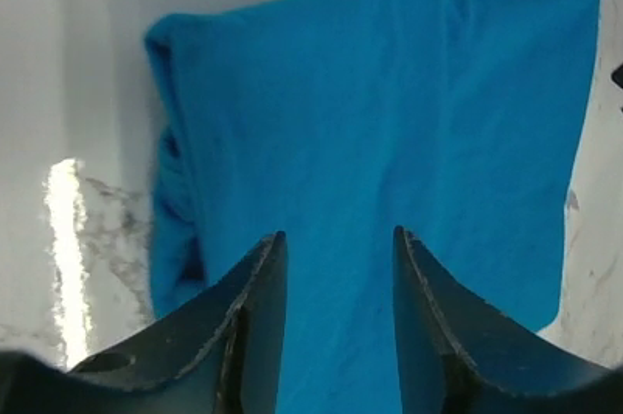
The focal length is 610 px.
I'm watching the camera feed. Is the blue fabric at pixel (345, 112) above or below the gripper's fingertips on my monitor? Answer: Above.
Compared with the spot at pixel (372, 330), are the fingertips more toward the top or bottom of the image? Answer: Top.
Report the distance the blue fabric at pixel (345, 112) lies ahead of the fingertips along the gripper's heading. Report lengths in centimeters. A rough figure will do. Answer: 6 centimeters.
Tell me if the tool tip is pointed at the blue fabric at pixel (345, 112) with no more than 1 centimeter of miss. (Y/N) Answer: N.
